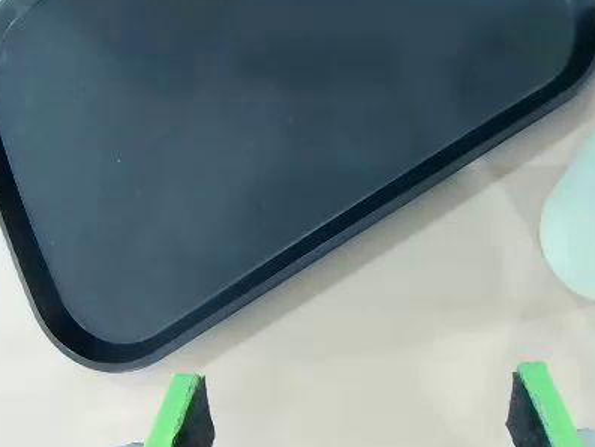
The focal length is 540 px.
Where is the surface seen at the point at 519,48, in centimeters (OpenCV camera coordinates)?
(10.9, -8.9, 24.6)

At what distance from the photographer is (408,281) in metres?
0.245

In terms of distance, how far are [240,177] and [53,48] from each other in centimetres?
15.9

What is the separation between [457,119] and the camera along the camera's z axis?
9.77 inches

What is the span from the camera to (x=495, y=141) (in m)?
0.235

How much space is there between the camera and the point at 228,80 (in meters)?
0.277

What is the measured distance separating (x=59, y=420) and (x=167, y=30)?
22.8cm

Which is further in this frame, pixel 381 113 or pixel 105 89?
pixel 105 89

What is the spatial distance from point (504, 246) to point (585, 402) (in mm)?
85

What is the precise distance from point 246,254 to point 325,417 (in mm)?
87

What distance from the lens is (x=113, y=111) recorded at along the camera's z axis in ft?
0.951

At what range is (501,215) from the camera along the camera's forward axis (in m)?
0.240

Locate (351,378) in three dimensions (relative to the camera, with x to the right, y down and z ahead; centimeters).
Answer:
(2.4, 7.2, 24.5)

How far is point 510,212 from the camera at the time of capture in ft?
0.785

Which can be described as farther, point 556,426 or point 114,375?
point 114,375

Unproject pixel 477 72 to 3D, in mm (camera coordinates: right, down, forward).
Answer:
(87, -75, 249)

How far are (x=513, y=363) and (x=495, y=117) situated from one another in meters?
0.117

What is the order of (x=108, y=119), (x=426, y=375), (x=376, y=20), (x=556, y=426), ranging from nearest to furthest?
(x=556, y=426)
(x=426, y=375)
(x=376, y=20)
(x=108, y=119)

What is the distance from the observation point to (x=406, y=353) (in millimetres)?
241

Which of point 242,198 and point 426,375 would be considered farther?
point 242,198

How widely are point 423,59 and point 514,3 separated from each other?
0.195ft

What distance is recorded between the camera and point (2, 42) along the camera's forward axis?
0.320m

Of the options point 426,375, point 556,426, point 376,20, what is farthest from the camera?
point 376,20
